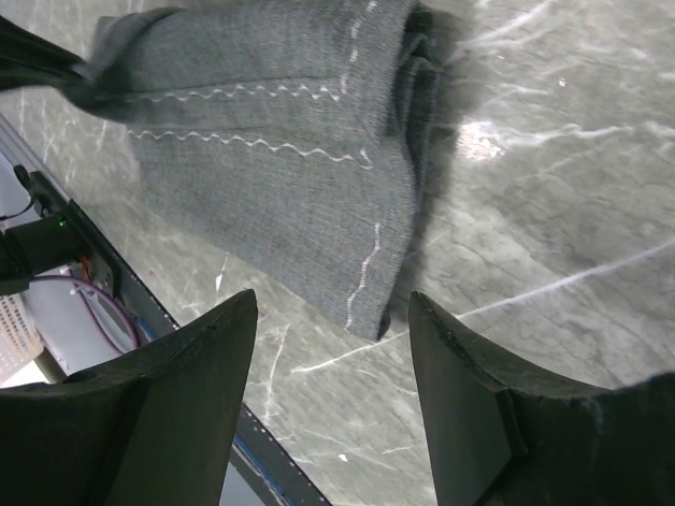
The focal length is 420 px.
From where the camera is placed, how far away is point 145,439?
2.73 inches

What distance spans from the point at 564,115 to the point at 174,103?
0.226 m

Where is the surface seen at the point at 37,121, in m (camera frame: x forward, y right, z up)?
(0.502, -0.357, 0.156)

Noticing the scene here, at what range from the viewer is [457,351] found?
0.295 ft

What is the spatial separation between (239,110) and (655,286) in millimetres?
216

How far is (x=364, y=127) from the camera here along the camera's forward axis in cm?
18.5

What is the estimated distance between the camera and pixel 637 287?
16.3cm

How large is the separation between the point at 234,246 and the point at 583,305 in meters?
0.224

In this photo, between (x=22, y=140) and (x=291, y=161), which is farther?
(x=22, y=140)

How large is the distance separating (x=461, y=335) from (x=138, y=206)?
39.0 cm

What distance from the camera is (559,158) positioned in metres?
0.164

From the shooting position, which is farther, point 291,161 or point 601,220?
point 291,161

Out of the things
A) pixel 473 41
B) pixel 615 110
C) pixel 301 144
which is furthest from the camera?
pixel 301 144

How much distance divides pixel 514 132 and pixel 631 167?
4.4cm

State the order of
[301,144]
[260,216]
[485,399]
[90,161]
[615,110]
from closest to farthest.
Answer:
[485,399], [615,110], [301,144], [260,216], [90,161]

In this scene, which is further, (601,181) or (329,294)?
(329,294)

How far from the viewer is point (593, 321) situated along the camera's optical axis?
0.586ft

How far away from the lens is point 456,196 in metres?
0.198

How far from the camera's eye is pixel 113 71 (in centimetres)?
27.8

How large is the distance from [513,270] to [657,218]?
5.9 centimetres

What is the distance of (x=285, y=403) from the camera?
0.370 metres

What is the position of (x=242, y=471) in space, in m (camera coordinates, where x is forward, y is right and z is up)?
(0.477, -0.107, -0.246)

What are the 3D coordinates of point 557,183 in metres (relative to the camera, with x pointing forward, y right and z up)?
(0.168, 0.089, 0.028)
